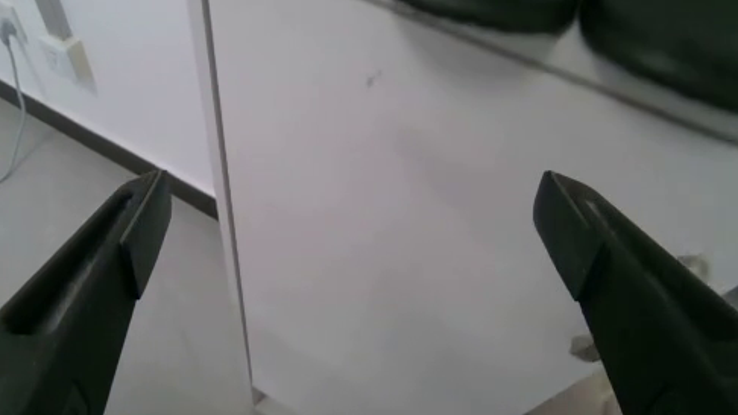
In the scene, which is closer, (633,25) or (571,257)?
(571,257)

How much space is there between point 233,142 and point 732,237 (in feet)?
0.867

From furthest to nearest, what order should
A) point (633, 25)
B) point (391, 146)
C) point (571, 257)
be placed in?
point (391, 146)
point (633, 25)
point (571, 257)

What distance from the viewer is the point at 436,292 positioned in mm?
337

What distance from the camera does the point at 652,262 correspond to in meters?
0.095

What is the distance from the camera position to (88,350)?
0.078 metres

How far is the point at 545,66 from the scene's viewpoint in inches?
7.77

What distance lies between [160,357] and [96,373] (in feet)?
2.957

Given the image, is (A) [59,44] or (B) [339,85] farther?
(A) [59,44]

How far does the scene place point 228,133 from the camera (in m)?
0.310

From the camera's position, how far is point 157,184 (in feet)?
0.371

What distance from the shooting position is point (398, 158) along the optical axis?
264mm

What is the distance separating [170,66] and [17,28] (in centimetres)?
40.8

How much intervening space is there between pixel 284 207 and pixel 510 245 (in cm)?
15.5

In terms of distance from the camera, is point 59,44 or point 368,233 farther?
point 59,44

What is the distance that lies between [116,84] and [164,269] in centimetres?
36.9

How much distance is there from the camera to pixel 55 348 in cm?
6.8

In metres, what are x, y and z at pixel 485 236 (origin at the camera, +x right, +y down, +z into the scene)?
(0.063, 0.016, 0.279)

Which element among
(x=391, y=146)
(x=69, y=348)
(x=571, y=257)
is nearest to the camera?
(x=69, y=348)

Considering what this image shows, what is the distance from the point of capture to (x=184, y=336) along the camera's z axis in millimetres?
903

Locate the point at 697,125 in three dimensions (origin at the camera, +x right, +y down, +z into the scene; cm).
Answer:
(11.9, -3.0, 18.9)

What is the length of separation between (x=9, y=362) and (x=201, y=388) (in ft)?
2.925

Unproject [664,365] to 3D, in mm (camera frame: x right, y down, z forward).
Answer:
(47, 25, 83)
